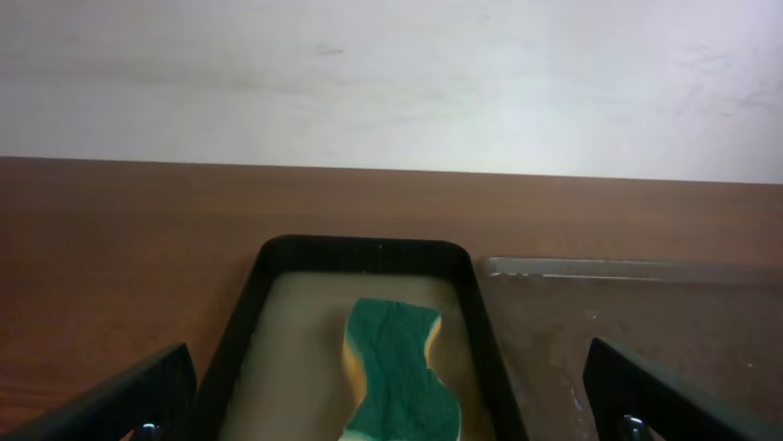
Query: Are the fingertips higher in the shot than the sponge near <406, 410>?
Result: Yes
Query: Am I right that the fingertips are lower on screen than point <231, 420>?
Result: No
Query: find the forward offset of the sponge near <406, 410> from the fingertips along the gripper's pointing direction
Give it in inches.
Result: Approximately 3.5 inches
